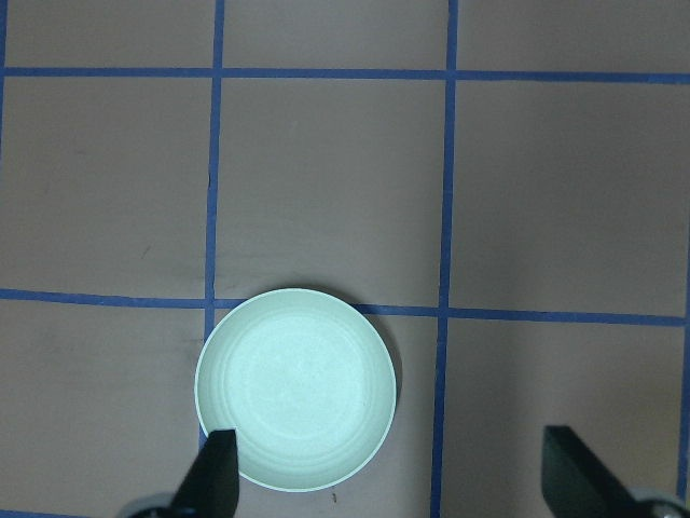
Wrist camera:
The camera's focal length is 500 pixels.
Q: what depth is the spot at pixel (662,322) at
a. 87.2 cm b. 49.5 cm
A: b
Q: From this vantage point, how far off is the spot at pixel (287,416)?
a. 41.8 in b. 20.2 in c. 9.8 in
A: b
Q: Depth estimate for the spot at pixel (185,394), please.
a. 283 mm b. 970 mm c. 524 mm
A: c
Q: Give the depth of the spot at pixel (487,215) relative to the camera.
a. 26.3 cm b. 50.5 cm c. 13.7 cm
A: b
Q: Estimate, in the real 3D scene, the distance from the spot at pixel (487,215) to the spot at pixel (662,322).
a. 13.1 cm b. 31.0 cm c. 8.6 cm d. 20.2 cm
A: d
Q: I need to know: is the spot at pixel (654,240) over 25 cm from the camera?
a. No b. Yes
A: b
